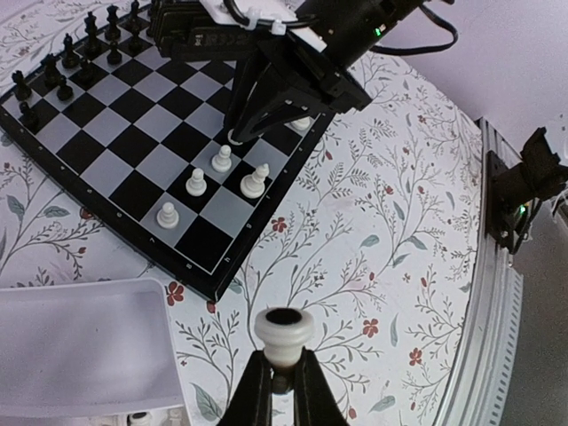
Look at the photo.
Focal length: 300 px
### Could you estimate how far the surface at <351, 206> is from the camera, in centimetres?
29.3 cm

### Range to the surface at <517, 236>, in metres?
0.386 m

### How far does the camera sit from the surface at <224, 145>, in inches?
9.1 in

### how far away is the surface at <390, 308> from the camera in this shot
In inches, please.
10.3 in

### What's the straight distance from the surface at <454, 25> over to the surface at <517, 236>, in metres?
0.392 m

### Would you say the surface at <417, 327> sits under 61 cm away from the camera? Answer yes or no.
yes

